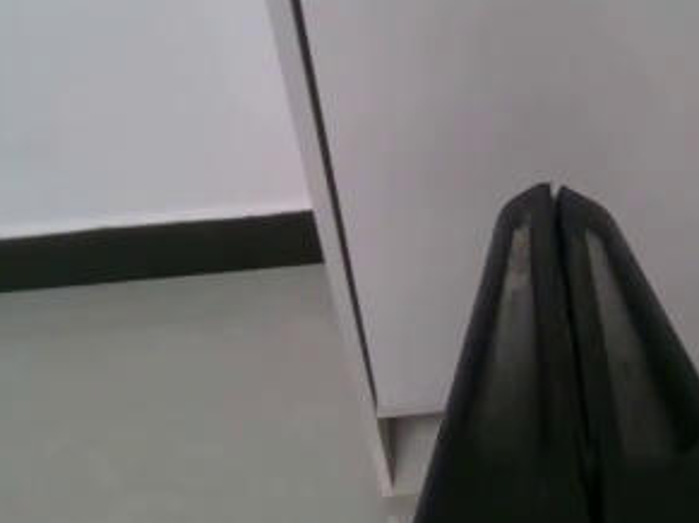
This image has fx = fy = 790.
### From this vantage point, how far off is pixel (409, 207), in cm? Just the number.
32.9

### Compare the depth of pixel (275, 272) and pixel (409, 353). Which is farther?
pixel (275, 272)

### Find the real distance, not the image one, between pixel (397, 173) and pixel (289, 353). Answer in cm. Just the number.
34.7

